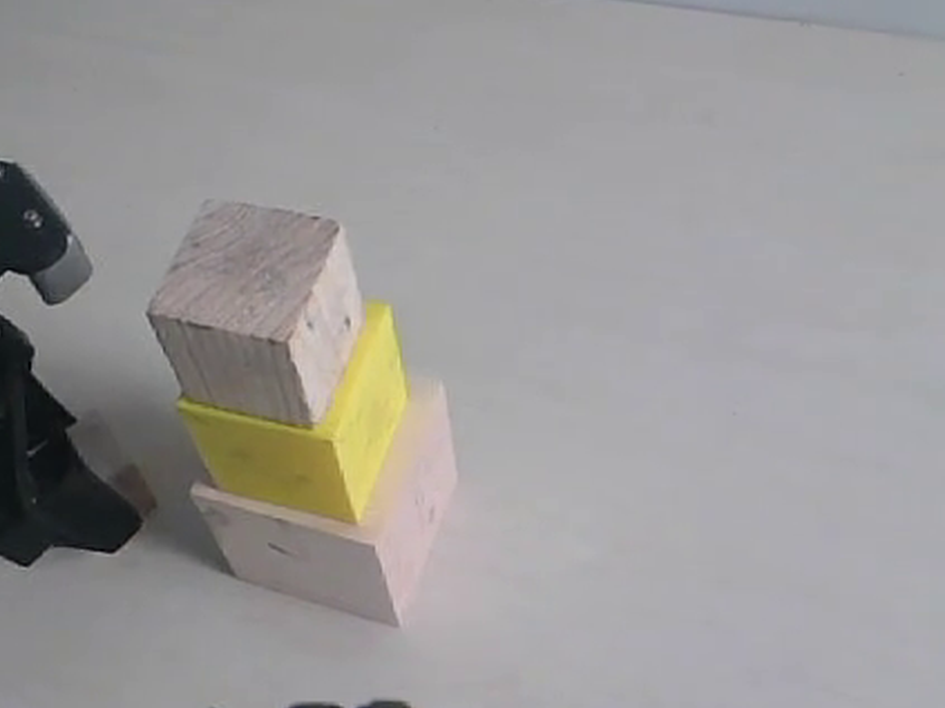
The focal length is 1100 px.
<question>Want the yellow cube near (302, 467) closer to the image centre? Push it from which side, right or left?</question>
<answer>left</answer>
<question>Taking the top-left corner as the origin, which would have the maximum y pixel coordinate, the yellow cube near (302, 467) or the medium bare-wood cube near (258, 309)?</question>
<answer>the yellow cube</answer>
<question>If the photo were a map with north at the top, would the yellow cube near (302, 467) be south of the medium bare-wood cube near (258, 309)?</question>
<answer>yes</answer>
